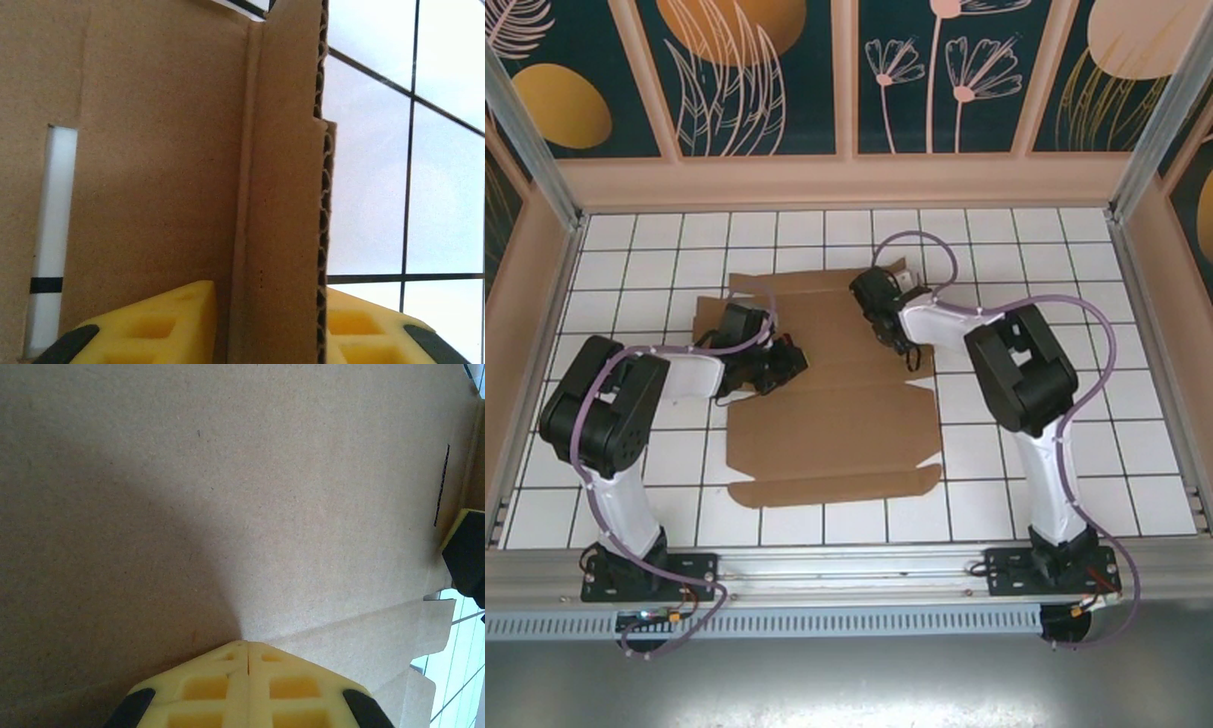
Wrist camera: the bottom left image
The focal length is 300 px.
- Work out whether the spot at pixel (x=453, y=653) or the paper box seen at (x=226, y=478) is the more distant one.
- The spot at pixel (x=453, y=653).
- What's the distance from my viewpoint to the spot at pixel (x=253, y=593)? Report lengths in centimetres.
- 9.7 centimetres.
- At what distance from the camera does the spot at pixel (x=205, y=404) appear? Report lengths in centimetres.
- 7.7 centimetres.
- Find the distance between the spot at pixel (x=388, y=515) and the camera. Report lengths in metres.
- 0.157 metres.
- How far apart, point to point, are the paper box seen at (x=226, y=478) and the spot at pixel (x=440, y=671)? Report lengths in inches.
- 12.6 inches.
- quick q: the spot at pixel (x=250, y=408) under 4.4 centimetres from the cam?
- No.
